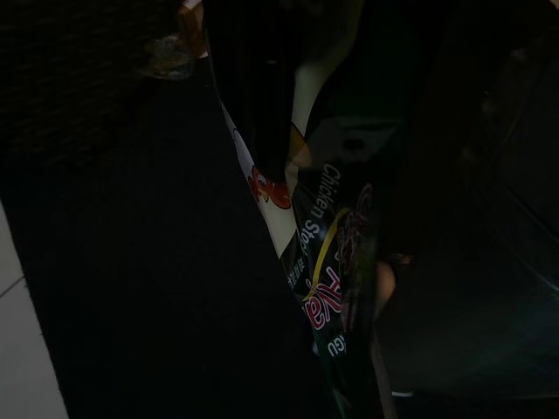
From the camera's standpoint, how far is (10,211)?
62.0 cm

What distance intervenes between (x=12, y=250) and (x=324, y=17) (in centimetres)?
73.7

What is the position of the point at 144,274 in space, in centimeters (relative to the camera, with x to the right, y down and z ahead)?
(-23.7, 12.1, 61.9)

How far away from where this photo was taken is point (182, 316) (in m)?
0.612

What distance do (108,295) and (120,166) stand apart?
229 millimetres

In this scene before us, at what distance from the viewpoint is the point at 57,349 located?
2.050ft

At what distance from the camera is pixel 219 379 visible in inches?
23.85

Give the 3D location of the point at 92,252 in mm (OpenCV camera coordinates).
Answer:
(-332, 84, 625)

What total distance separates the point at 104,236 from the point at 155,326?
18.3 centimetres

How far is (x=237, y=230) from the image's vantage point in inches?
24.33

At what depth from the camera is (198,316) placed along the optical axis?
611 mm

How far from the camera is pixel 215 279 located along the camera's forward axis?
0.611 metres

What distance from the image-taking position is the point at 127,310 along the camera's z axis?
0.620m

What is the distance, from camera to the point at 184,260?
2.016ft

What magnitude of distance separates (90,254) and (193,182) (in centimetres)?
22.5

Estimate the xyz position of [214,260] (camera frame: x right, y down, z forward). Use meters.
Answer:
(-0.113, 0.095, 0.613)

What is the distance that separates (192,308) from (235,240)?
139 mm

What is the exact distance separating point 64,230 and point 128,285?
0.502 ft
